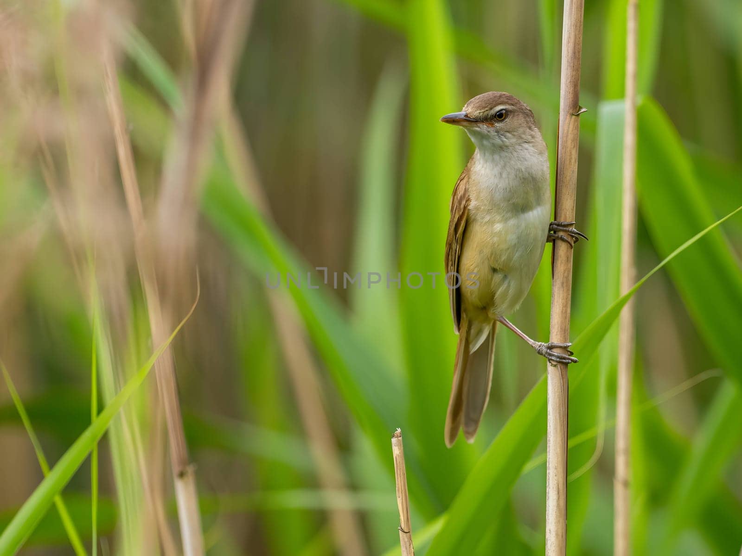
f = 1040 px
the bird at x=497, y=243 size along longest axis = 170 millimetres.
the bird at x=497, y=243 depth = 508 millimetres.
